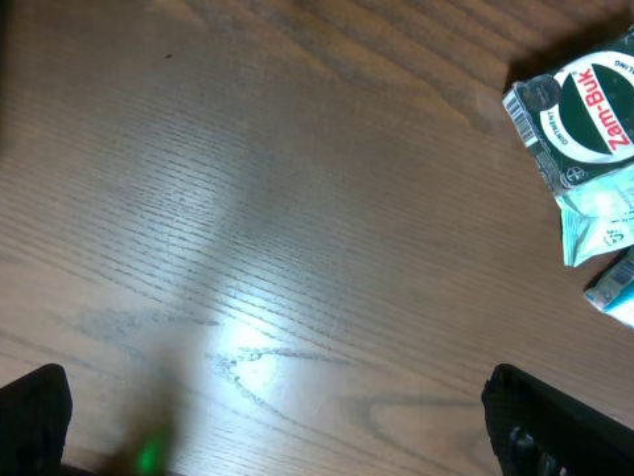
the zam-buk sachet @ (600, 113) left-right relation to gripper: Right
Image vertical correction to aim the fingers at the zam-buk sachet @ (600, 113): Up
the zam-buk sachet @ (600, 113) axial distance ahead of gripper: 5.9 inches
